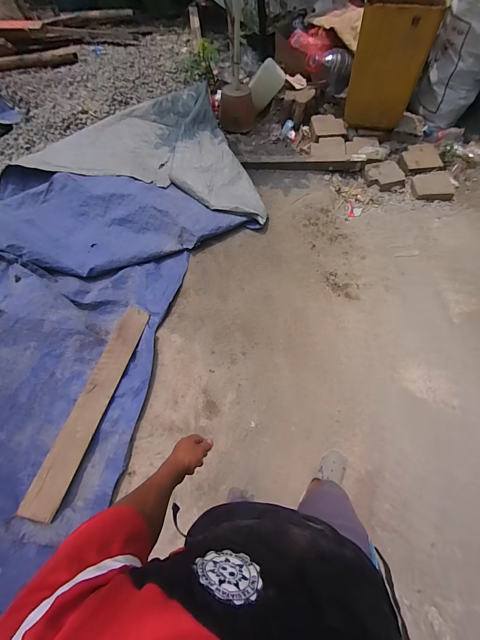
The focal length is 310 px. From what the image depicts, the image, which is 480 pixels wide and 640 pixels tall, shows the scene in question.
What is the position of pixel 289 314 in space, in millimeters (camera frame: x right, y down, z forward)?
(248, -28, 1567)

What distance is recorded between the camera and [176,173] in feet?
6.179

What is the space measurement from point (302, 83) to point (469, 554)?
2.820 m

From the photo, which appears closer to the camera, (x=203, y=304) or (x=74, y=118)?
(x=203, y=304)

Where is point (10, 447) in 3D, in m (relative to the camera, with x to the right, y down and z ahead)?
(-0.887, 0.493, 1.204)

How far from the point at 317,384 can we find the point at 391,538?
2.022 ft

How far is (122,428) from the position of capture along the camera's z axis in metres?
1.369

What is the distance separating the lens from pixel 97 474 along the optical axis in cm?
128.2

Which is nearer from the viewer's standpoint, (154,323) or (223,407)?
(223,407)

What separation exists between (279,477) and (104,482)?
0.720m

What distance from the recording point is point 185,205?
179.3 centimetres

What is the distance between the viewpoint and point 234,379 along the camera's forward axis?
4.790 ft

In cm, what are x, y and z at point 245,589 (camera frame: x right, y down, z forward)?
(0.4, 19.8, 22.9)

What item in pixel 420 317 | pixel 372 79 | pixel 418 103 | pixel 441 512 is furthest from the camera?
pixel 418 103

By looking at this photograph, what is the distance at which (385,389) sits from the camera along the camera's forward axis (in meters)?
1.366

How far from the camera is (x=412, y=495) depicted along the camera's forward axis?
1.214 metres

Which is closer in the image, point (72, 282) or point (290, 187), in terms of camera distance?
point (72, 282)

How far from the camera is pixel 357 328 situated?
1.500 metres

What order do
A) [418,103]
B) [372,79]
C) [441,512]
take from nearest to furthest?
1. [441,512]
2. [372,79]
3. [418,103]

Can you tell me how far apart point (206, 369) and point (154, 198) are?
3.401ft

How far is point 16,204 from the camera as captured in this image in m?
1.971

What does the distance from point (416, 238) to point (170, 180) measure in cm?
147.5

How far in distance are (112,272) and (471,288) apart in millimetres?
1896
